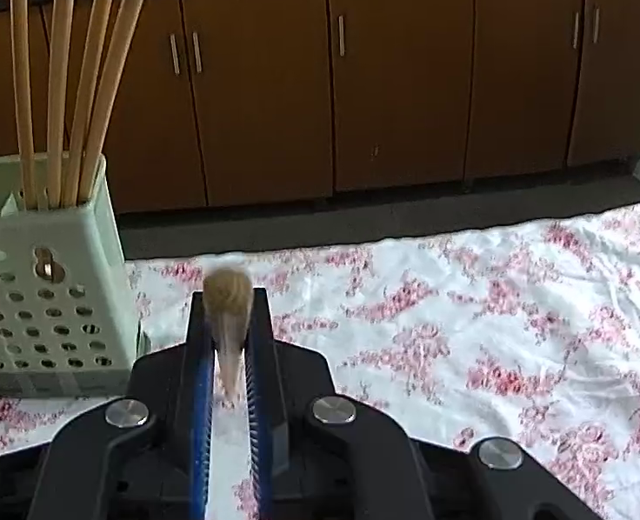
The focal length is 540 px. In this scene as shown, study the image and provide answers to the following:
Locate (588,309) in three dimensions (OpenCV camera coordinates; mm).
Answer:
(199, 42, 362)

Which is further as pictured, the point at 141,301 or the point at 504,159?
the point at 504,159

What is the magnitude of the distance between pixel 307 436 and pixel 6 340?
0.259 metres

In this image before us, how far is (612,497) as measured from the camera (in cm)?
23.9

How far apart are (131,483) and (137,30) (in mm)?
1341

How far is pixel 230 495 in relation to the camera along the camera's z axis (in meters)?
0.258

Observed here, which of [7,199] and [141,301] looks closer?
[7,199]

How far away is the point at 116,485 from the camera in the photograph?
0.065 m

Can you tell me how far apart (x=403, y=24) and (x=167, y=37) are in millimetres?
609

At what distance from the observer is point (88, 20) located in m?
1.155

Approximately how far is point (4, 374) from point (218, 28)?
1.139 m

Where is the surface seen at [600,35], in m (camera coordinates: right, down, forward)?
(0.873, -0.620, 1.355)

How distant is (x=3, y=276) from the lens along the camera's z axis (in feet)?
0.789

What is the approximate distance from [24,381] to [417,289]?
274mm

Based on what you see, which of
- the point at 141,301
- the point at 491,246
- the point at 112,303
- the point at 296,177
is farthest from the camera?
the point at 296,177

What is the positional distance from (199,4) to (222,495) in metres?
1.207

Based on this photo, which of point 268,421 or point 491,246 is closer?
point 268,421

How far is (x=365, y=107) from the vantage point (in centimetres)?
140.7

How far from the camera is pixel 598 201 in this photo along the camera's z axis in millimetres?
1566

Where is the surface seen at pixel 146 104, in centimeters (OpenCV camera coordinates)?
(-45.1, -40.3, 130.9)

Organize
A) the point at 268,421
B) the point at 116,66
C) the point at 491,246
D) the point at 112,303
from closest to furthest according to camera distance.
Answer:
the point at 268,421
the point at 116,66
the point at 112,303
the point at 491,246

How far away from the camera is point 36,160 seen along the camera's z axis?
0.679 ft

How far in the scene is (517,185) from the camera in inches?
65.45
